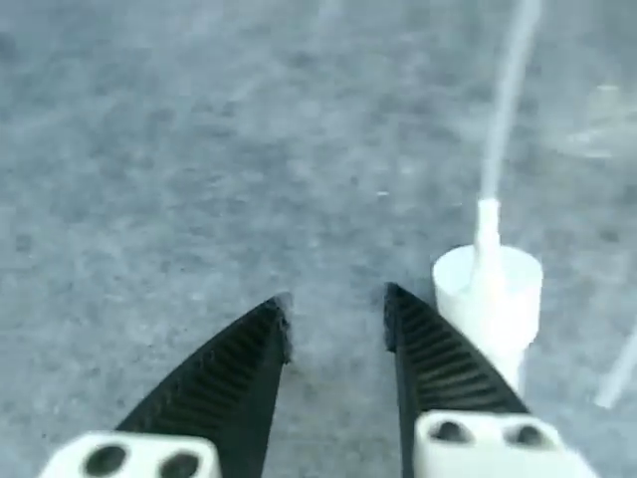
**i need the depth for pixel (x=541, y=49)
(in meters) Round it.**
0.09 m.

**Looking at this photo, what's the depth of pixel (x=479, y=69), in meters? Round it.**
0.10 m.

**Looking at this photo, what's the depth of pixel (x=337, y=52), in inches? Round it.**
4 in.

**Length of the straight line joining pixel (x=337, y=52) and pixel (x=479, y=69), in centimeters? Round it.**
3 cm.

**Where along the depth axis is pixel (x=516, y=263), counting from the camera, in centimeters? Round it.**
11 cm.

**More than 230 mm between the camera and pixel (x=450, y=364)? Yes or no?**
No.

